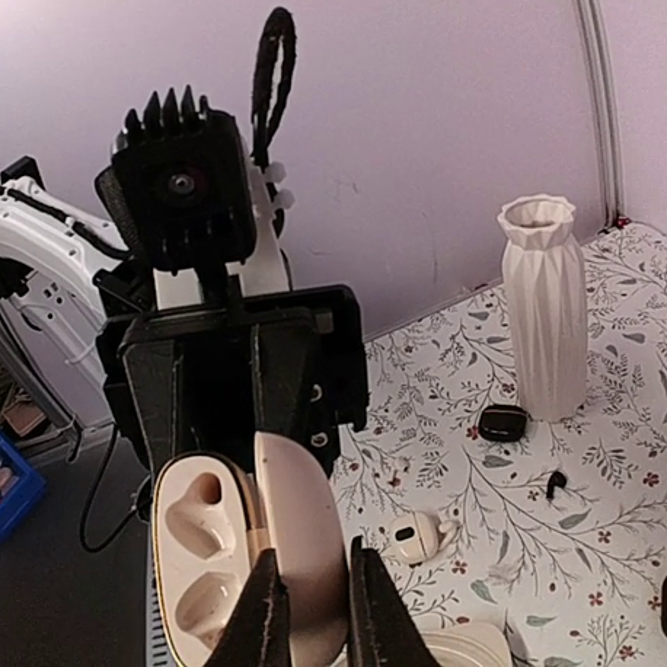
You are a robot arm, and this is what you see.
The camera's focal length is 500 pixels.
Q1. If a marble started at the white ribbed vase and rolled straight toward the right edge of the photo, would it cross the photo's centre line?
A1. no

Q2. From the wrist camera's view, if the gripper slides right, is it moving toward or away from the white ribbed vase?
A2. toward

